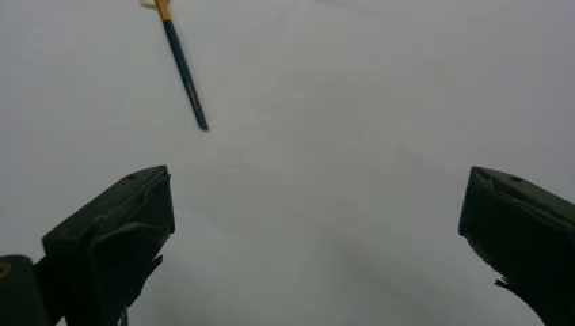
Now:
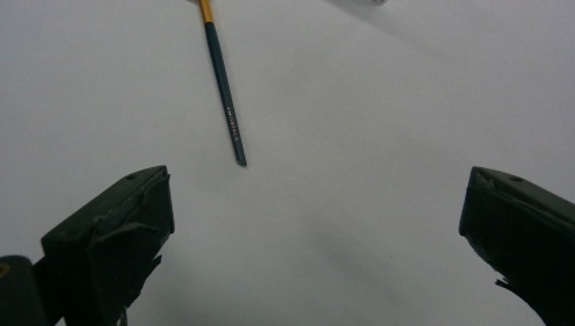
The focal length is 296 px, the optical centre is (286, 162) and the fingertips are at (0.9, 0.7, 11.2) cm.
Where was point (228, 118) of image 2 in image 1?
[188, 93]
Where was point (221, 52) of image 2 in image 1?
[180, 42]
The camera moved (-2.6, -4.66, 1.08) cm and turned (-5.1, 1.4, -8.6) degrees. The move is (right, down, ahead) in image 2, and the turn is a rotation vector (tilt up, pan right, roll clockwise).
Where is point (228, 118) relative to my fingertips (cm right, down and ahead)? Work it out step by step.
Same point in image 1: (188, 93)
Lens distortion: small
Without the rotation = (188, 93) rotated by (5.1, -1.4, 8.6) degrees = (191, 49)
Shift in y = 49 − 118 = -69 px
Pixels from centre = 49 − 162 = -113 px
Depth = (focal length × move down − pixels from centre × move ahead) ÷ shift = (296 × (-4.66) − (-113) × 1.08) ÷ (-69) = (-1379.36 − (-122.04)) ÷ (-69) = -1257.32 ÷ (-69) = 18.2 cm
Right of the camera = (x − centre x) × depth ÷ focal length = (228 − 286) × 18.2 ÷ 296 = -3.6 cm
Down from the camera = (y − centre y) × depth ÷ focal length = (118 − 162) × 18.2 ÷ 296 = -2.7 cm
Offset = (right, down, depth) − fingertips = (-3.6, -2.7, 18.2) − (0.9, 0.7, 11.2) = (-4.5, -3.4, 7.0) cm
If I closed now, would that point be between the fingertips? no
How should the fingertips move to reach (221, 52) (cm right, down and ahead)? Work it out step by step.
Same point in image 1: (180, 42)
Lens distortion: small
Without the rotation = (180, 42) rotated by (5.1, -1.4, 8.6) degrees = (189, -7)
Shift in y = -7 − 52 = -59 px
Pixels from centre = -7 − 162 = -169 px
Depth = (focal length × move down − pixels from centre × move ahead) ÷ shift = (296 × (-4.66) − (-169) × 1.08) ÷ (-59) = (-1379.36 − (-182.52)) ÷ (-59) = -1196.84 ÷ (-59) = 20.3 cm
Right of the camera = (x − centre x) × depth ÷ focal length = (221 − 286) × 20.3 ÷ 296 = -4.5 cm
Down from the camera = (y − centre y) × depth ÷ focal length = (52 − 162) × 20.3 ÷ 296 = -7.5 cm
Offset = (right, down, depth) − fingertips = (-4.5, -7.5, 20.3) − (0.9, 0.7, 11.2) = (-5.4, -8.2, 9.1) cm
If I closed now, would that point be between the fingertips? no
